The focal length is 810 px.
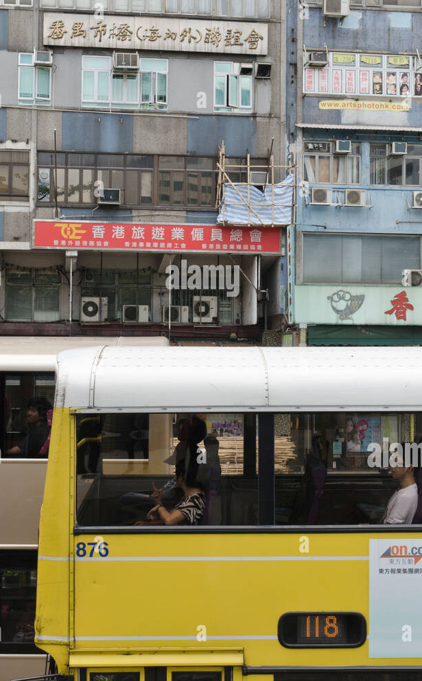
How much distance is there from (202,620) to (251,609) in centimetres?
31

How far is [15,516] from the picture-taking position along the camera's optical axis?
7.74m

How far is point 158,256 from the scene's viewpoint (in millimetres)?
23769

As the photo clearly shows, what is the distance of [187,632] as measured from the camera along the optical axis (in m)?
5.07

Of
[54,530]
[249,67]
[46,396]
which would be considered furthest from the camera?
[249,67]

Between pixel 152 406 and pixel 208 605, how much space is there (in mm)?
1271

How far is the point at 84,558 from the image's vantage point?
16.7 ft

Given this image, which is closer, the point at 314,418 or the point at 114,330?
the point at 314,418

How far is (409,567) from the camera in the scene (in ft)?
17.0

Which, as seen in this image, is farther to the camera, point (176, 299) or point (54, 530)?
point (176, 299)

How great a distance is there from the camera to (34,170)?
2262 cm

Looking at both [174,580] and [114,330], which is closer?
[174,580]

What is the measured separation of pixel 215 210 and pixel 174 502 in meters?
18.4

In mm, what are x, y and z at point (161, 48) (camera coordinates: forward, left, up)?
(23035, 1432, 8370)

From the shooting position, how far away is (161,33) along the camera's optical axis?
75.5 ft

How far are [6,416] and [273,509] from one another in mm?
3574

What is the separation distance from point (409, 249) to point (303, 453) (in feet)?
64.8

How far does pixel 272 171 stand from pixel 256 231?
175 cm

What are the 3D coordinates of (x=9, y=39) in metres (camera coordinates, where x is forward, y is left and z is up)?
(22.63, 5.68, 8.51)

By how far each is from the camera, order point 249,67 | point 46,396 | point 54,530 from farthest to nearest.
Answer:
1. point 249,67
2. point 46,396
3. point 54,530

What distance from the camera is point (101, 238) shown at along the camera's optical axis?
22.6 metres

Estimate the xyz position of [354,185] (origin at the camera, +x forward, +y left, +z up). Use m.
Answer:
(23.86, -4.23, 4.57)

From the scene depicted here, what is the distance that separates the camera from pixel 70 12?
22632mm
